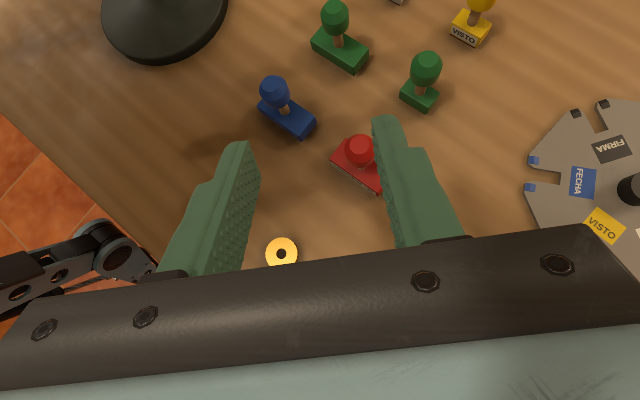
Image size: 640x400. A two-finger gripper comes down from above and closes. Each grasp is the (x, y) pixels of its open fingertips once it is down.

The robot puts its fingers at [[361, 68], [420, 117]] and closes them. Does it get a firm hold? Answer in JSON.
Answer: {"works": false, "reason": "slips"}

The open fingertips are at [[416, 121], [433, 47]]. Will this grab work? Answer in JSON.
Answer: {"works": true}

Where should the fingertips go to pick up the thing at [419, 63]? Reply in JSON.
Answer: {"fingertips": [[394, 78], [450, 88]]}

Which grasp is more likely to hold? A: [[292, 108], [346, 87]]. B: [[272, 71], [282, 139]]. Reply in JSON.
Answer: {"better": "B", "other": "finger_hits_object"}

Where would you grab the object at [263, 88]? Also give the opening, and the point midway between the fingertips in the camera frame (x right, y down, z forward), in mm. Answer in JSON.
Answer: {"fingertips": [[251, 116], [312, 94]], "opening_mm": 55, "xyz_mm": [-32, -80, 302]}

